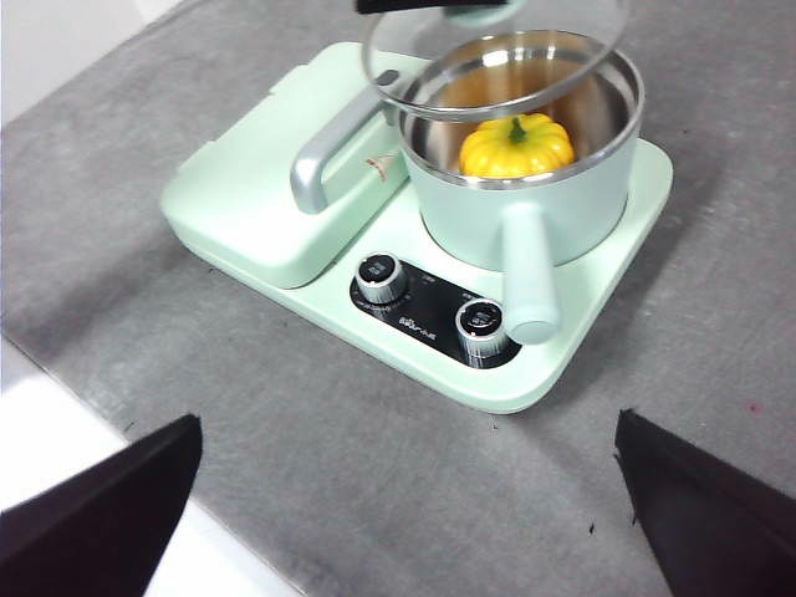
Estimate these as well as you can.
Question: Find x, y, z, in meters, such that the pumpkin is at the fingertip point plus (x, y, z) along the camera axes x right, y forward, z up.
Answer: (0.081, 0.264, 0.135)

Question: Relative to the camera, where is the lid? Axes are x right, y forward, z up; units are meters.
Answer: (0.044, 0.396, 0.165)

